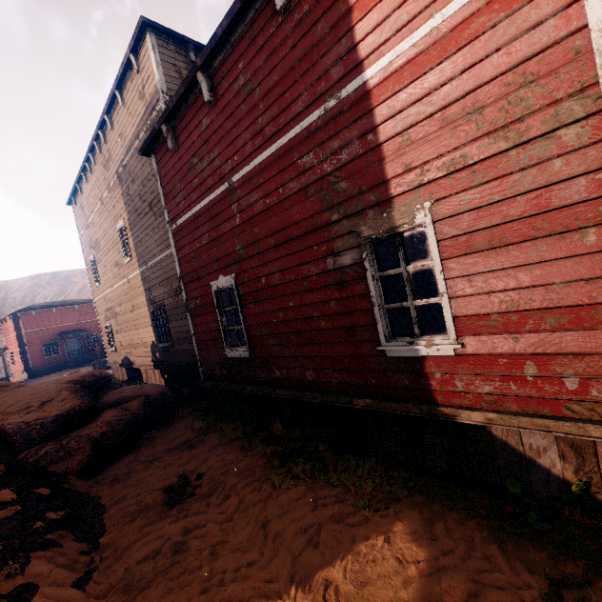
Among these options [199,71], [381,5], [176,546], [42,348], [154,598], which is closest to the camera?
[154,598]

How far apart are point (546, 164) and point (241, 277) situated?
4.80 meters

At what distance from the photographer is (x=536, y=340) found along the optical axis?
288cm

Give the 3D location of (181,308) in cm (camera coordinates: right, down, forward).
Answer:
(-405, 24, 1034)

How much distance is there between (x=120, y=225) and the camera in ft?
43.0

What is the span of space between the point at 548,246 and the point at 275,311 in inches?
154

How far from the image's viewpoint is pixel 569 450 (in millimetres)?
2932

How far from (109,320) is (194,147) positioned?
47.4 feet

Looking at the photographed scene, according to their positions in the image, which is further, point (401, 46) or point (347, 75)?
point (347, 75)

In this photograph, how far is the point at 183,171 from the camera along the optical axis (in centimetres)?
693

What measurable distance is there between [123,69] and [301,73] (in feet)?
30.3

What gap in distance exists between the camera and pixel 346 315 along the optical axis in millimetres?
4397

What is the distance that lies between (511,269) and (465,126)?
1.47m

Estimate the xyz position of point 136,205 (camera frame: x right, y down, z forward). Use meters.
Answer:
(-6.24, -3.64, 11.60)

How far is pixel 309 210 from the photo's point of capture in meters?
4.53

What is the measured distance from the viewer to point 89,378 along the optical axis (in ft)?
29.8

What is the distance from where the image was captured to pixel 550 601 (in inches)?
89.9

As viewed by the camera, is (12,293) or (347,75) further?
(12,293)

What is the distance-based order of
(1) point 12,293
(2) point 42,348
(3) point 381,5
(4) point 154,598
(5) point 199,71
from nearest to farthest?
(4) point 154,598, (3) point 381,5, (5) point 199,71, (2) point 42,348, (1) point 12,293

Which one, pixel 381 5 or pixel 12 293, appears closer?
pixel 381 5

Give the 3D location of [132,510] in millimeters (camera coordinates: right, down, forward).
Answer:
(-2561, 3183, 4648)

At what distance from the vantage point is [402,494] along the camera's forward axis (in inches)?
148

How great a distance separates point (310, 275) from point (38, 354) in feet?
130
